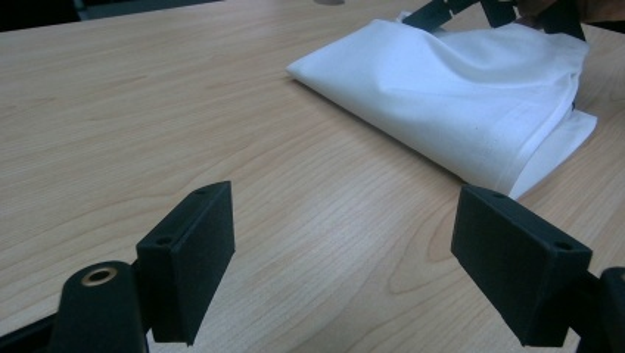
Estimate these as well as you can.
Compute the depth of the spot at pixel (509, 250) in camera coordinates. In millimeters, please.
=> ~76 millimeters
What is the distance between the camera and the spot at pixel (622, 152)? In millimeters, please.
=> ~230 millimeters
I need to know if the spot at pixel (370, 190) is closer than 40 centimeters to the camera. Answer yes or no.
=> yes
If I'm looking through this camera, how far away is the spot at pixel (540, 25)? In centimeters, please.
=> ~27.5 centimeters
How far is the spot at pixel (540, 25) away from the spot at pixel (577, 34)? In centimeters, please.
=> ~2.8 centimeters
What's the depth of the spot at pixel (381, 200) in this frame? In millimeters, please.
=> ~185 millimeters
